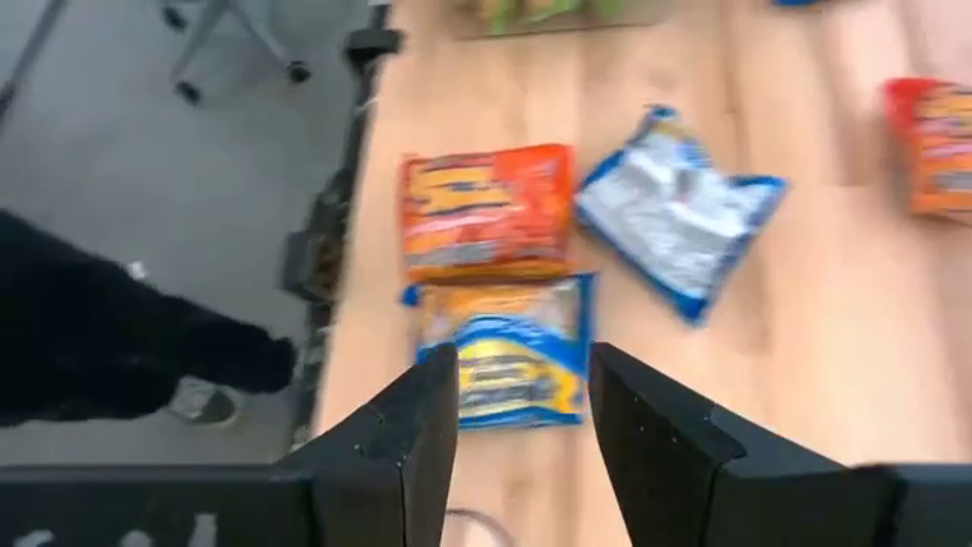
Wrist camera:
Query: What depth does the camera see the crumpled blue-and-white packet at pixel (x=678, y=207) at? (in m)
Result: Somewhere near 0.357 meters.
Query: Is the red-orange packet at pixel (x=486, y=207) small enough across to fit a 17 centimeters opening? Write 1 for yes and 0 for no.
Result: 1
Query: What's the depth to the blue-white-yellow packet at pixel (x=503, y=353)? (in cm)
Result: Close to 32.7 centimeters.
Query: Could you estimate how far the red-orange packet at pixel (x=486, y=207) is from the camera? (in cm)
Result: Close to 37.6 centimeters.
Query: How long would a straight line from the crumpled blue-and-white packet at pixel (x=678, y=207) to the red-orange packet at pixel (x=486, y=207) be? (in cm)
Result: About 14.1 centimeters, straight-line.
